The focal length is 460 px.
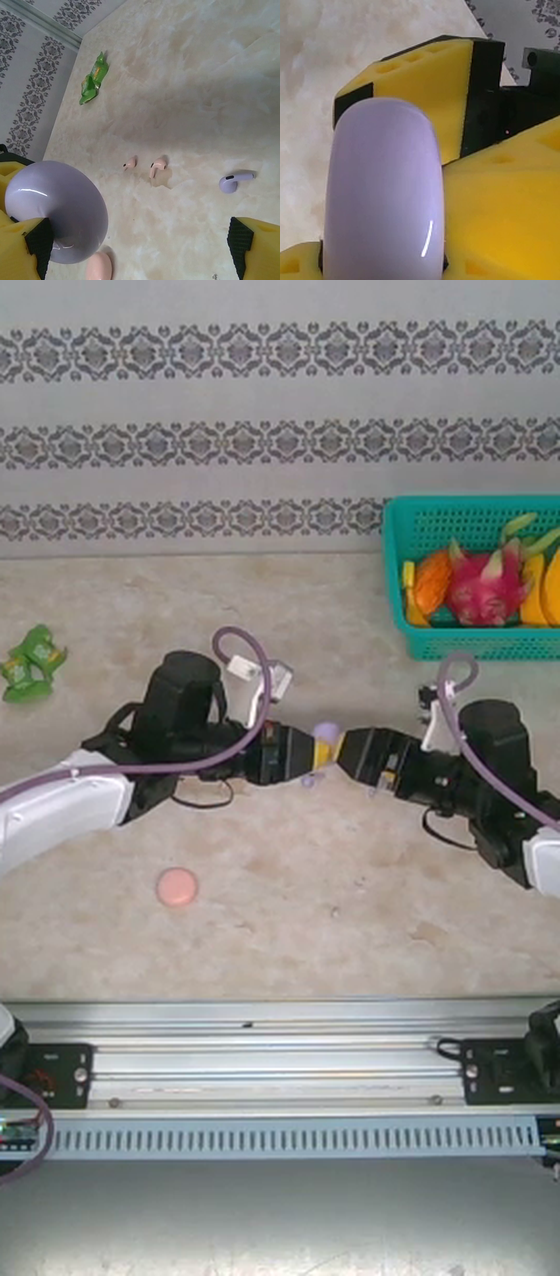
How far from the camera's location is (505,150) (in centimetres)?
9.9

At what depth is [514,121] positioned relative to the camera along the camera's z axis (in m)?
0.199

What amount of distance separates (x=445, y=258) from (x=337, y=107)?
88 mm

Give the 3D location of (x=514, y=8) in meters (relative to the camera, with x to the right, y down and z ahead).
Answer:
(0.127, -0.178, 0.621)

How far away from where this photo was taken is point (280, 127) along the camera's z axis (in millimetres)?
288

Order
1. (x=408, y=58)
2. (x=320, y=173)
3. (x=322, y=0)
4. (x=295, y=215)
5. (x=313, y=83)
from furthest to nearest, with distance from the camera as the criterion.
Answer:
(x=322, y=0) > (x=313, y=83) > (x=320, y=173) > (x=295, y=215) > (x=408, y=58)

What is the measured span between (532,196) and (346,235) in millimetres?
39

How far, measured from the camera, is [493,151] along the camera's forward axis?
100mm

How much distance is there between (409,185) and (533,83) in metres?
0.137

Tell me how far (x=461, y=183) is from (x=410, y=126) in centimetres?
2.2

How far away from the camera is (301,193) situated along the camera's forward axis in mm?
285

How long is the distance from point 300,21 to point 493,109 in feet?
0.642

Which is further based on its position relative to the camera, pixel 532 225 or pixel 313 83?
pixel 313 83

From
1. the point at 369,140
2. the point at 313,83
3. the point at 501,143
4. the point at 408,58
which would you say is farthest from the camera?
the point at 313,83

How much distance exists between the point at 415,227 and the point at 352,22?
330mm

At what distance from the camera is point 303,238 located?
0.907ft

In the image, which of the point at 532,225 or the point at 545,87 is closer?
the point at 532,225

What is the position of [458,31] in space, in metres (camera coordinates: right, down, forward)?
(0.043, -0.123, 0.517)

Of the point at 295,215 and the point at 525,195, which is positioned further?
the point at 295,215

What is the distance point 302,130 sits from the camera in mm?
302

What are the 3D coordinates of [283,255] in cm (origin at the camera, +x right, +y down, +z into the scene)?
(-2.6, 2.2, 8.6)

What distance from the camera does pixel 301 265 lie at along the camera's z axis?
82 millimetres

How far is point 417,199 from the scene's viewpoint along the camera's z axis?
73 mm
